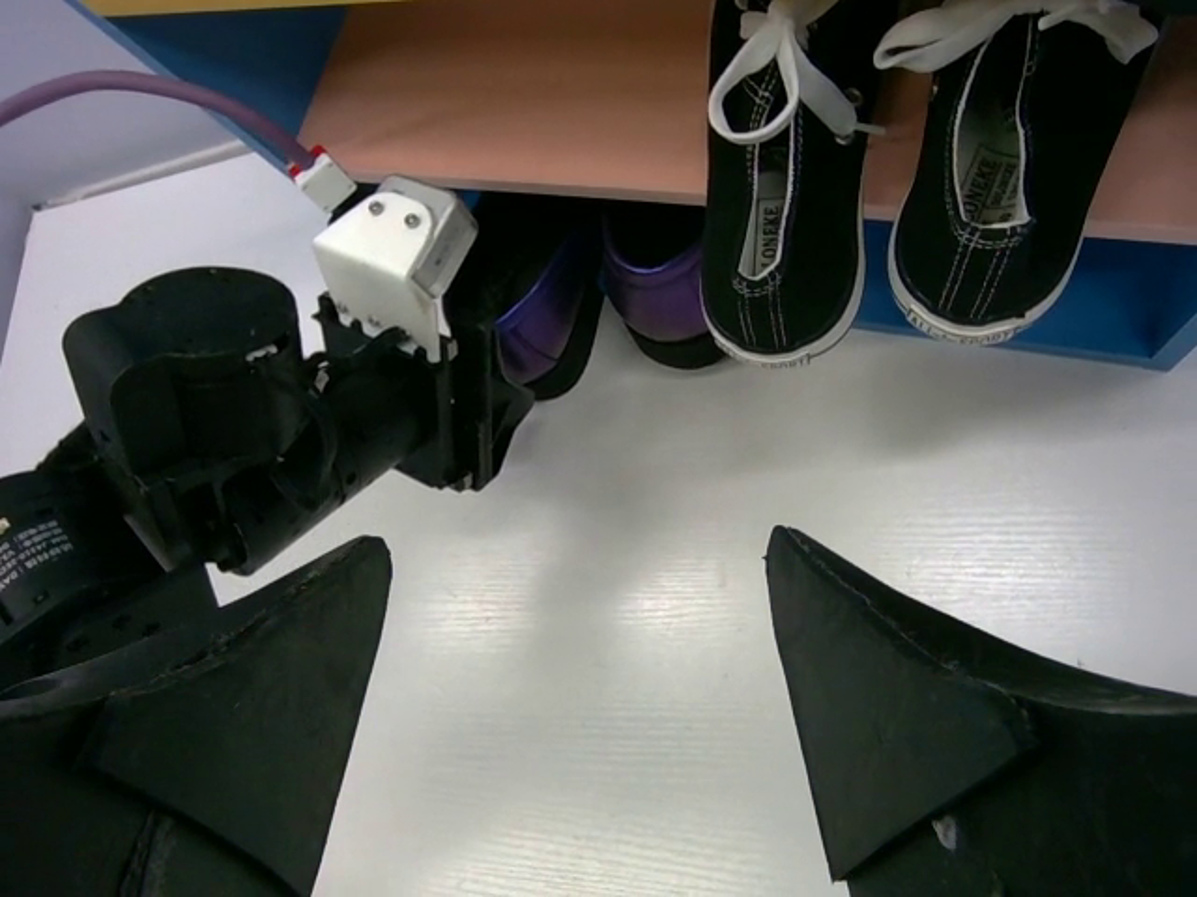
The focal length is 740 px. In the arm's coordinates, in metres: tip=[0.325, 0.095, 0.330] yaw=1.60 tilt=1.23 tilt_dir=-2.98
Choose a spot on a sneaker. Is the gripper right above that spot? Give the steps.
Sneaker: at (795, 79)
Going straight down, the gripper lands at: (780, 649)
Error right in the picture ≈ 0.051 m
Error up in the picture ≈ 0.169 m
Picture right, in the arm's axes = (cos(yaw), sin(yaw)) = (cos(1.60), sin(1.60)) = (-0.029, 1.000)
Picture up, in the arm's axes = (-sin(yaw), cos(yaw)) = (-1.000, -0.029)
Move = error right · picture right + error up · picture up = 0.051 · (-0.029, 1.000) + 0.169 · (-1.000, -0.029) = (-0.170, 0.046) m
Target = tip + move = (0.325, 0.095) + (-0.170, 0.046) = (0.155, 0.141) m
Distance to move = √((-0.170)² + 0.046²) = 0.176 m
Lined up (within 0.02 m)? 0.176 ≥ 0.02, so no
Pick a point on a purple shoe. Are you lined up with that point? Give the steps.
Purple shoe: at (649, 242)
Going straight down, the gripper lands at: (780, 649)
Error right in the picture ≈ -0.033 m
Error up in the picture ≈ 0.196 m
Picture right, in the arm's axes = (cos(yaw), sin(yaw)) = (cos(1.60), sin(1.60)) = (-0.029, 1.000)
Picture up, in the arm's axes = (-sin(yaw), cos(yaw)) = (-1.000, -0.029)
Move = error right · picture right + error up · picture up = -0.033 · (-0.029, 1.000) + 0.196 · (-1.000, -0.029) = (-0.195, -0.039) m
Target = tip + move = (0.325, 0.095) + (-0.195, -0.039) = (0.130, 0.056) m
Distance to move = √((-0.195)² + (-0.039)²) = 0.199 m
Lined up (within 0.02 m)? 0.199 ≥ 0.02, so no
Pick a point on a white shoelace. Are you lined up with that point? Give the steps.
White shoelace: at (932, 38)
Going straight down, the gripper lands at: (780, 649)
Error right in the picture ≈ 0.094 m
Error up in the picture ≈ 0.169 m
Picture right, in the arm's axes = (cos(yaw), sin(yaw)) = (cos(1.60), sin(1.60)) = (-0.029, 1.000)
Picture up, in the arm's axes = (-sin(yaw), cos(yaw)) = (-1.000, -0.029)
Move = error right · picture right + error up · picture up = 0.094 · (-0.029, 1.000) + 0.169 · (-1.000, -0.029) = (-0.172, 0.089) m
Target = tip + move = (0.325, 0.095) + (-0.172, 0.089) = (0.153, 0.184) m
Distance to move = √((-0.172)² + 0.089²) = 0.194 m
Lined up (within 0.02 m)? 0.194 ≥ 0.02, so no
